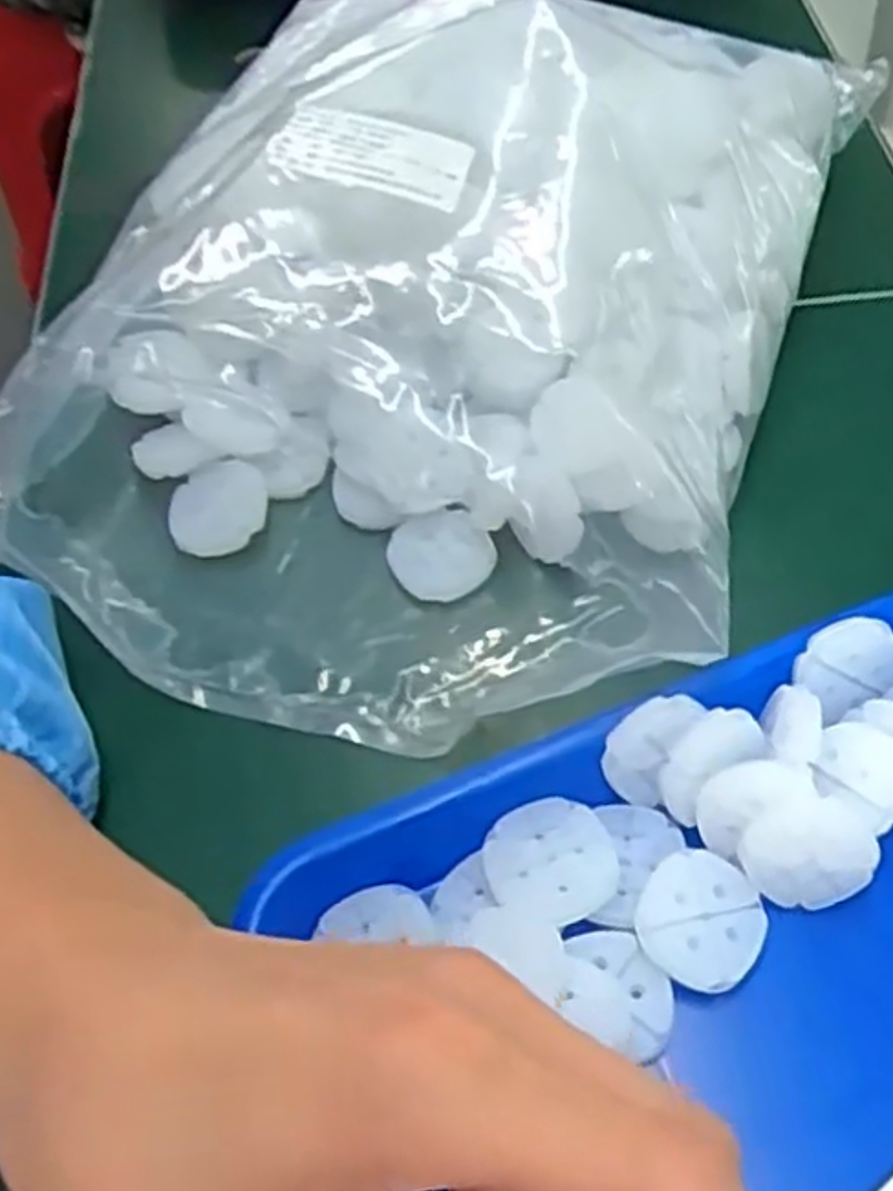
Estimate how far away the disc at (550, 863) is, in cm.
30.9
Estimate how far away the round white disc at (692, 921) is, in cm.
30.0
